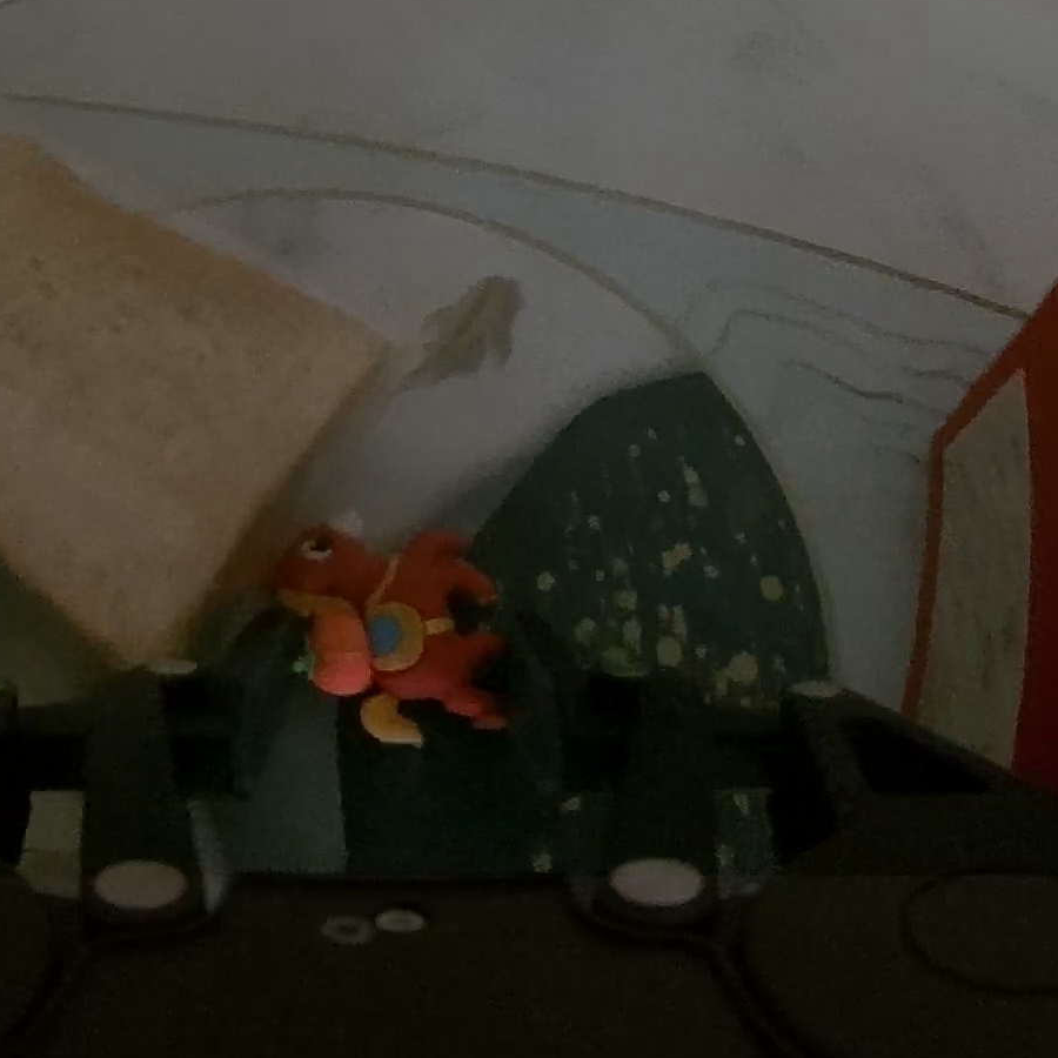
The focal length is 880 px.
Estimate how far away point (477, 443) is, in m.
0.194
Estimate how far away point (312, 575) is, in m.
0.147
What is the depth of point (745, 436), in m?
0.195
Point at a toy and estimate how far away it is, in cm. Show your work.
Position in the image: (384, 630)
Edge pixels: (311, 637), (491, 632)
Size in pixels = √((491 − 311)² + (637 − 632)²) = 180 px
Actual size ≈ 2.9 cm
Distance = focal length × actual size / size in pixels = 880 × 2.9 / 180 = 14.2 cm
